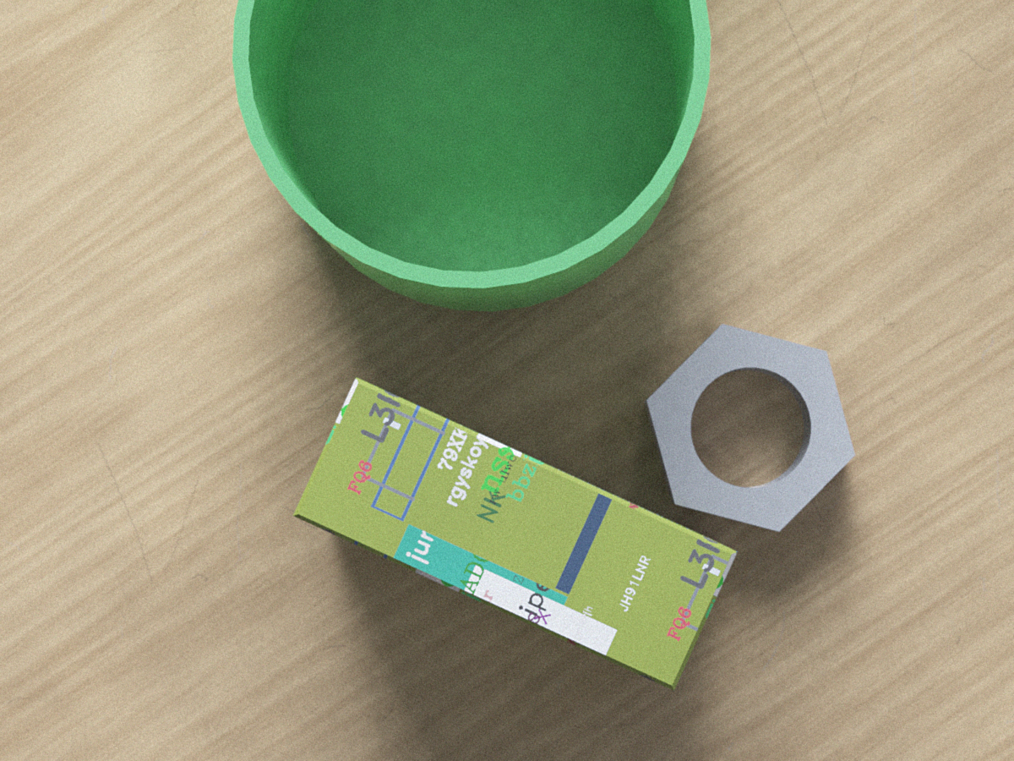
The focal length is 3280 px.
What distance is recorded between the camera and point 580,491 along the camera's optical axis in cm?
61.3

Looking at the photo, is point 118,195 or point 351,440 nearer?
point 351,440

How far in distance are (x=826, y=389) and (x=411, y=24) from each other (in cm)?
11.7

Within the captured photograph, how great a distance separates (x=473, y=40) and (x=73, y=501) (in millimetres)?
130

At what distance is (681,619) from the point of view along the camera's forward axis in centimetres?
61.2

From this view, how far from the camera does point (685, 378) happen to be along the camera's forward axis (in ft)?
2.23

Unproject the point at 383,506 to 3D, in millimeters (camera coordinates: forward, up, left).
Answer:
(614, -24, 23)

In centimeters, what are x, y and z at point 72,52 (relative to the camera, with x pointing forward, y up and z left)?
(70.3, 7.0, 9.3)

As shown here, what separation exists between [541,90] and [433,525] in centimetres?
12.4

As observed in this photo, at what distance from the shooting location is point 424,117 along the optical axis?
0.70m

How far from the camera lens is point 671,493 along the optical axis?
68.4 cm

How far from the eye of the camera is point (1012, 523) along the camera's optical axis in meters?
0.70

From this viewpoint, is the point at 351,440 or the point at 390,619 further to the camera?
the point at 390,619

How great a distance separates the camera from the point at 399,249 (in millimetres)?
696

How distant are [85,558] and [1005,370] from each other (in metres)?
0.20

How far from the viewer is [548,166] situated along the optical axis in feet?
2.29
